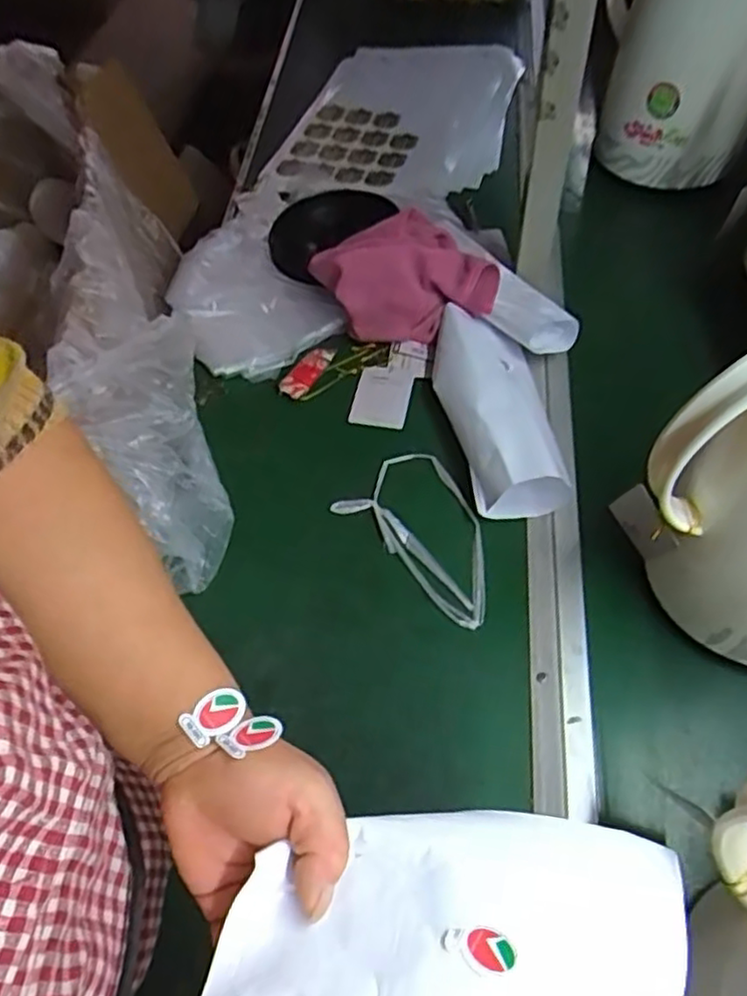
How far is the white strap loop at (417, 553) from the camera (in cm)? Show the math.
Edges: (341, 500), (481, 627)
Actual size ≈ 15.2 cm
Size in pixels = √((481 − 341)² + (627 − 500)²) = 189 px
Focal length ≈ 700 px
Depth = focal length × actual size ÷ size in pixels = 700 × 15.2 ÷ 189 = 56.3 cm
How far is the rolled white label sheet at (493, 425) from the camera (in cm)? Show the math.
Edges: (452, 304), (530, 518)
Actual size ≈ 19.3 cm
Size in pixels = √((530 − 452)² + (518 − 304)²) = 228 px
Depth = focal length × actual size ÷ size in pixels = 700 × 19.3 ÷ 228 = 59.3 cm
